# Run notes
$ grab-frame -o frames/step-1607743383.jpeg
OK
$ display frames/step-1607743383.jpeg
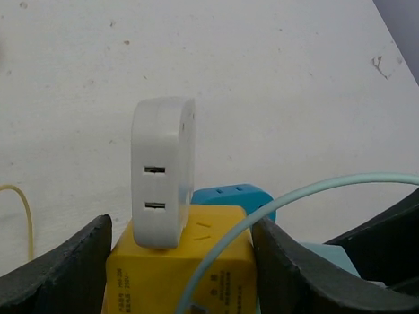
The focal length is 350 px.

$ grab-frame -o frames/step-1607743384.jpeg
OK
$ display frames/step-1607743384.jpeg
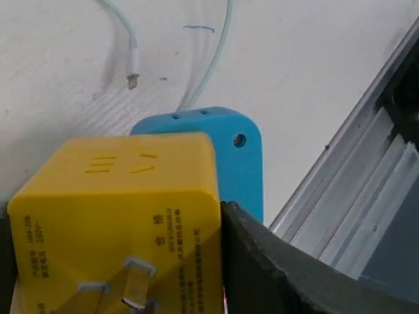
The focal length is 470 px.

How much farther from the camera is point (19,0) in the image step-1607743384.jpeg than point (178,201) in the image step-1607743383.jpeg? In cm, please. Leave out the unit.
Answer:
11.4
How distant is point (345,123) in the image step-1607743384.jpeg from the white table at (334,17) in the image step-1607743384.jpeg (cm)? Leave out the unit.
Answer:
8.4
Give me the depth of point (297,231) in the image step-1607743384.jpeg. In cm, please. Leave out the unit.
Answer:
34.6
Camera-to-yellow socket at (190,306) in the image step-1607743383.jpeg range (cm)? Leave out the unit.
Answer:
12.6
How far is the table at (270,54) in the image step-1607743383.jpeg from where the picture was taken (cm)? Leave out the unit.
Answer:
49.4
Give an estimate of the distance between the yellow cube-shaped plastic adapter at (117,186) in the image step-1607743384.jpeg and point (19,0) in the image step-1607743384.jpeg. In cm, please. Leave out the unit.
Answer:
15.4
